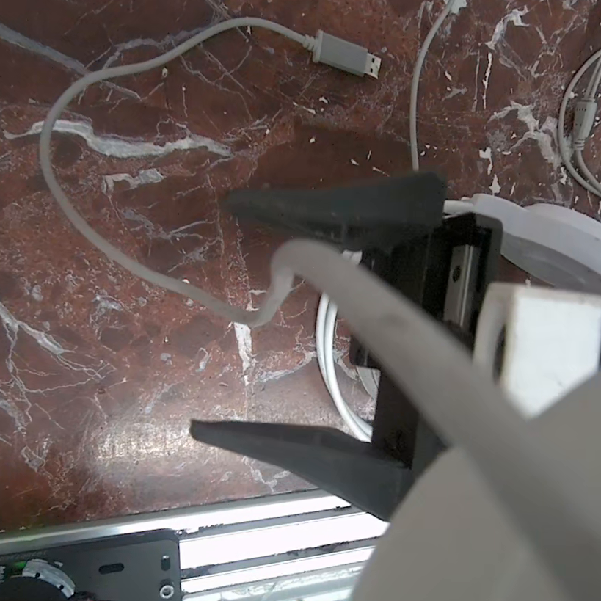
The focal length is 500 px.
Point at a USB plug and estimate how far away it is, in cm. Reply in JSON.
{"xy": [346, 60], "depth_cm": 33.3}
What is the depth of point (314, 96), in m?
0.332
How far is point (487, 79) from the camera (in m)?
0.369
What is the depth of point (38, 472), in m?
0.322
